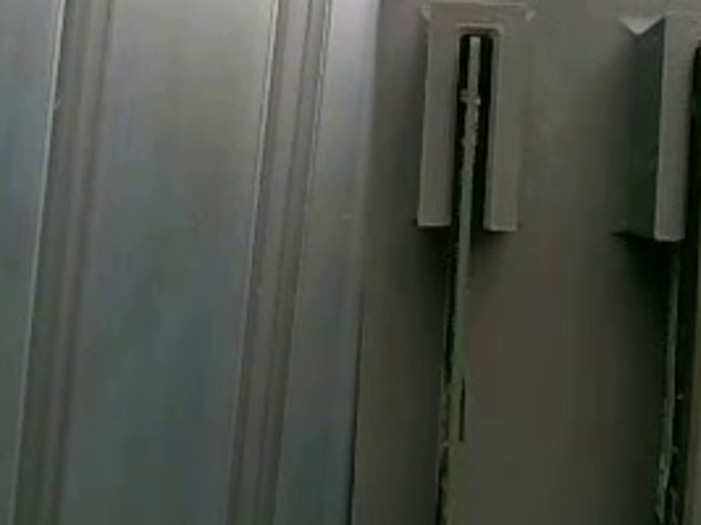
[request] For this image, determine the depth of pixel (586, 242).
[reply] 17.9 centimeters.
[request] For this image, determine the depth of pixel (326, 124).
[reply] 18.8 centimeters.
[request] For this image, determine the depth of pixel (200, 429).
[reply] 19.3 centimeters.
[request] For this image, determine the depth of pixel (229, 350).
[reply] 19.2 centimeters.
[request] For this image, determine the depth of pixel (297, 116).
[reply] 18.9 centimeters.
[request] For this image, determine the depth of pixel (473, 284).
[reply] 18.1 centimeters.
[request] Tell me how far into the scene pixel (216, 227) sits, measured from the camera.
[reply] 19.1 centimeters.
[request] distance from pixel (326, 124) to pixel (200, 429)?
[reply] 6.0 centimeters.
